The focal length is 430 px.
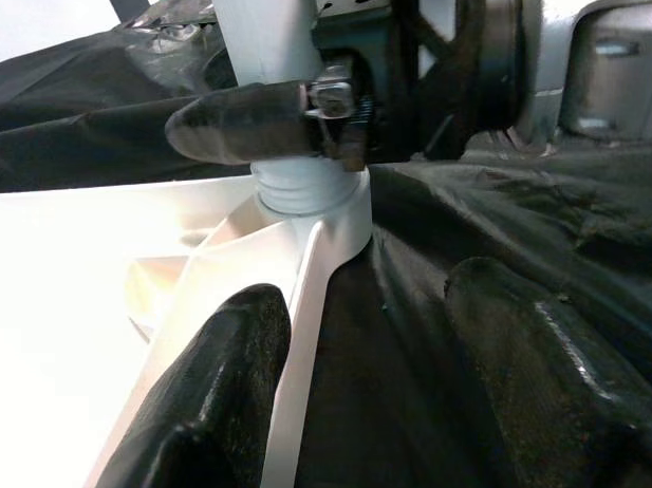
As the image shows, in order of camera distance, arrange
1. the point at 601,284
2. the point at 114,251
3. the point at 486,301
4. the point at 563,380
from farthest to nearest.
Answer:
the point at 114,251, the point at 601,284, the point at 486,301, the point at 563,380

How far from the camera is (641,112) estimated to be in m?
0.106

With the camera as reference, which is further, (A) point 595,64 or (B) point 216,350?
(A) point 595,64

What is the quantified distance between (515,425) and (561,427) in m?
0.013

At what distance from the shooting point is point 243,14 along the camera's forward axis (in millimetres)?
132

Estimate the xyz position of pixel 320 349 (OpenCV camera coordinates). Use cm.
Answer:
(-0.2, 4.4, 18.1)

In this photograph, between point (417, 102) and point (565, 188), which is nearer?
point (417, 102)

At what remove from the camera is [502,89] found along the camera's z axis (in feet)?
0.402

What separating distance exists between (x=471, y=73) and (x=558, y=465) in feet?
0.318

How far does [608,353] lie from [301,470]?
4.61 inches

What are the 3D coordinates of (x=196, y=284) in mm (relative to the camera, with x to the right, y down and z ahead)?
(-53, 17, 177)

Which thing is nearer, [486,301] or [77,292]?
[486,301]

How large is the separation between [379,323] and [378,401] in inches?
1.38

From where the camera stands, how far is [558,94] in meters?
0.115

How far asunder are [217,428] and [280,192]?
13.2 centimetres

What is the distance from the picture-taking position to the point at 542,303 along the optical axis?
0.236 feet

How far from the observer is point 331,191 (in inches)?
7.22

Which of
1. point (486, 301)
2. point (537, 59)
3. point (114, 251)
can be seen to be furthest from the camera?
point (114, 251)

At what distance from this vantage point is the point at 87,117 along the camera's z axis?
30.0cm

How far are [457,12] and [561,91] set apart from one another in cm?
3.5

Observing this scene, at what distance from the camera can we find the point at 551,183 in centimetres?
22.5

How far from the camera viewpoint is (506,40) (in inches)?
4.54

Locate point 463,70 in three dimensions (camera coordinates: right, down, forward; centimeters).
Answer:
(3.7, -4.7, 11.7)
